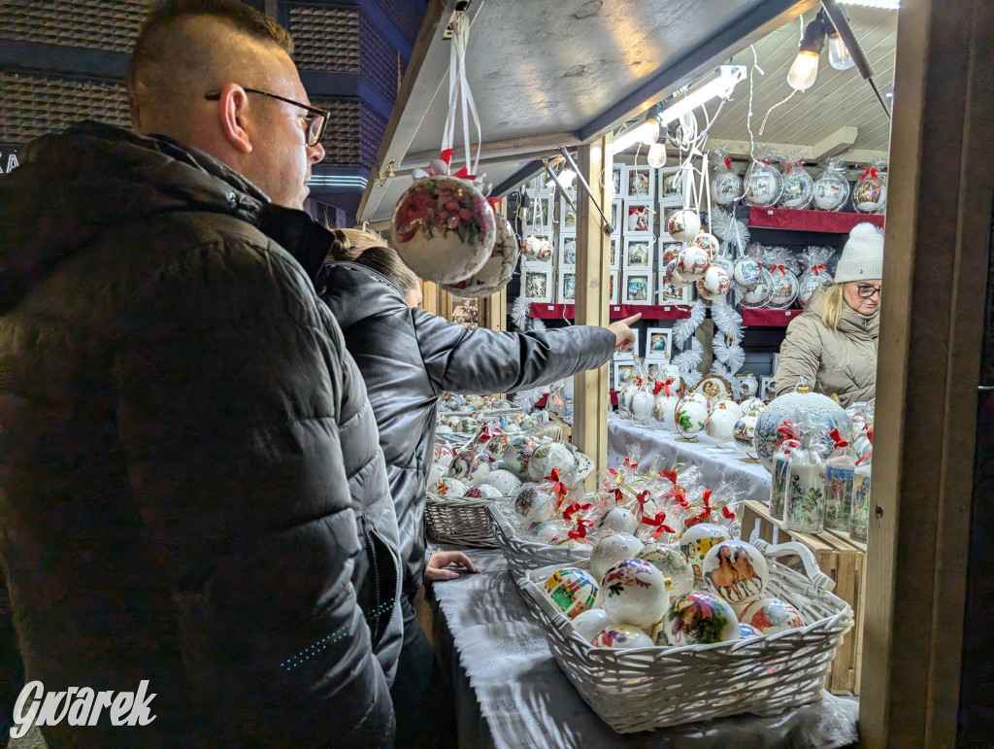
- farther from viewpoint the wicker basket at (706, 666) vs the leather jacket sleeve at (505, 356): the leather jacket sleeve
